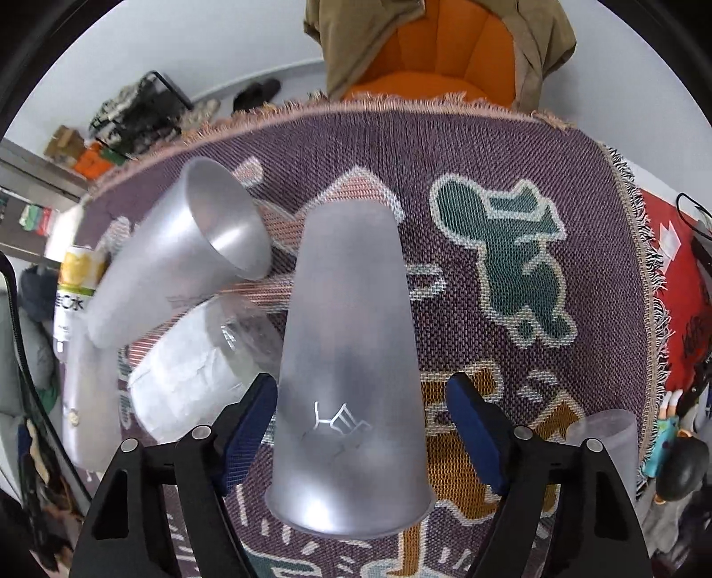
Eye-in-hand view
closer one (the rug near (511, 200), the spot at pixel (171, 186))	the rug near (511, 200)
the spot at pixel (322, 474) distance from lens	8.4 centimetres
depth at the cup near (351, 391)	9.7 centimetres
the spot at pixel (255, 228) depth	18.1 centimetres
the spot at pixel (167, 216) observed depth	10.9 centimetres
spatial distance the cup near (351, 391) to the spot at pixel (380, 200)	12.9 centimetres
